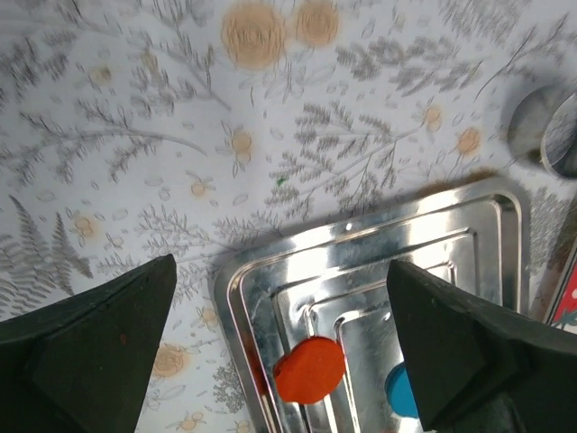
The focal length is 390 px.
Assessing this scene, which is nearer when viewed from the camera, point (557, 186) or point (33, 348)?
point (33, 348)

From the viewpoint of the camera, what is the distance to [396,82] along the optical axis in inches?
10.49

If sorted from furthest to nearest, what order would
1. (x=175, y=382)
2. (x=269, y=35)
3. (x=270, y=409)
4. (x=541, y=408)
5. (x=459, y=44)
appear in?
(x=270, y=409)
(x=175, y=382)
(x=459, y=44)
(x=269, y=35)
(x=541, y=408)

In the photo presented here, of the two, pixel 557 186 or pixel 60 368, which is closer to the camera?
pixel 60 368

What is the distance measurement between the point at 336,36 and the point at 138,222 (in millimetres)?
178

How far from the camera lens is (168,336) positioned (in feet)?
0.954

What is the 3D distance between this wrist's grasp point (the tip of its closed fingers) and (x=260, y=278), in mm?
146

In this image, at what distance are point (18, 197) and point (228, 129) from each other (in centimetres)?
13.8

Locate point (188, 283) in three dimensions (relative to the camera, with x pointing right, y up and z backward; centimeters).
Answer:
(-7.3, -4.9, -28.1)

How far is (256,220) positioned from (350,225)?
0.069 metres

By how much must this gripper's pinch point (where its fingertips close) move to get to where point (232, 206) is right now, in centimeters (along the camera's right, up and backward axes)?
(-3.6, 2.7, -12.0)

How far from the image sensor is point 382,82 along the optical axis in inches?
10.43

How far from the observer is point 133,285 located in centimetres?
11.3

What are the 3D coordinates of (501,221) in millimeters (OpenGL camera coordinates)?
(176, -4, -320)

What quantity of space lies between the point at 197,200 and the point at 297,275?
0.095 metres

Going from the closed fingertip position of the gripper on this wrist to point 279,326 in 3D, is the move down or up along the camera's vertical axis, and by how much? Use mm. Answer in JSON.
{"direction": "down", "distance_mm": 67}

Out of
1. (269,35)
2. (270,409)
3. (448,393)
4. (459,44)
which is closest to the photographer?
(448,393)

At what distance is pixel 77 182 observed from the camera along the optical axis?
0.243 metres

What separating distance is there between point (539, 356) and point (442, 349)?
0.039 metres

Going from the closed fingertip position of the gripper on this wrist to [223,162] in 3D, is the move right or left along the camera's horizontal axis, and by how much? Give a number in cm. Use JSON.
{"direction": "left", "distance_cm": 4.0}

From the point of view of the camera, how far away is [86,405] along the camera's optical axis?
86 millimetres

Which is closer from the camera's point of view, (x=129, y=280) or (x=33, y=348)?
(x=33, y=348)

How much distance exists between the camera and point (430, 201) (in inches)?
11.48

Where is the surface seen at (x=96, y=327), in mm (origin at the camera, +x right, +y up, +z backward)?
(-46, -26, -91)

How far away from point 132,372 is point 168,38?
7.60 inches

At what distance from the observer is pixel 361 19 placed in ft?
0.817

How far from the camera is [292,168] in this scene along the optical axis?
270mm
